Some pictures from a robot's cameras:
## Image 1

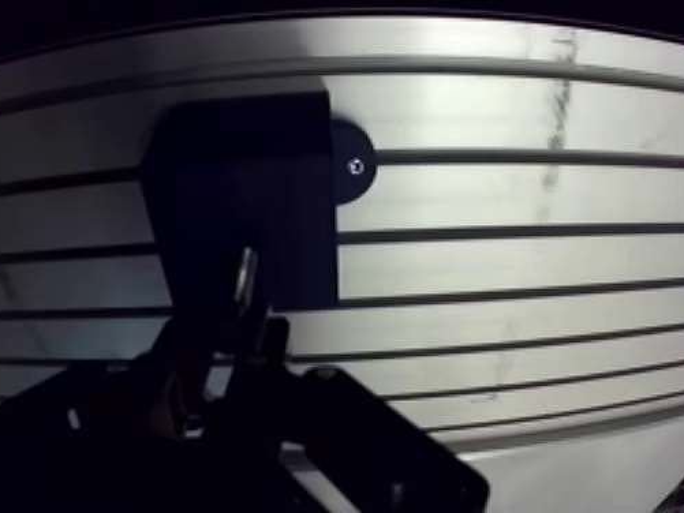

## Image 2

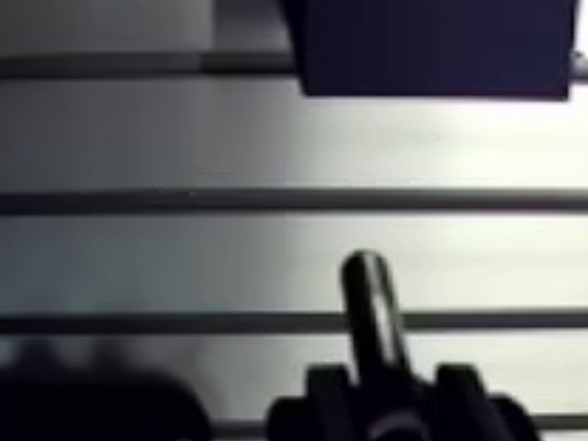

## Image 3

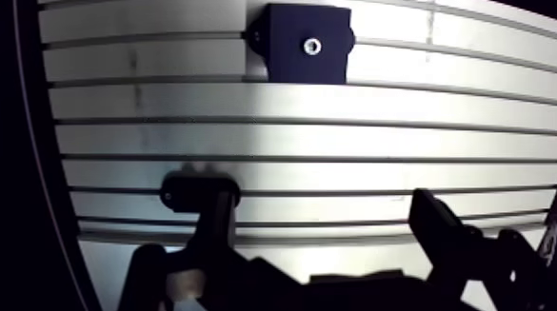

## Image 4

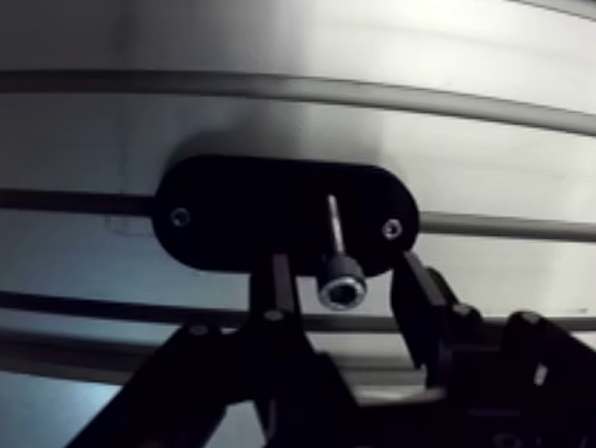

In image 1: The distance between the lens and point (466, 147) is twenty-six centimetres.
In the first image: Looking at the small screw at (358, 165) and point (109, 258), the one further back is point (109, 258).
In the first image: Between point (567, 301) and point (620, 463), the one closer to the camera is point (567, 301).
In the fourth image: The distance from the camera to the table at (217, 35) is nineteen centimetres.
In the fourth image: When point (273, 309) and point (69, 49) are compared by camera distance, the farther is point (69, 49).
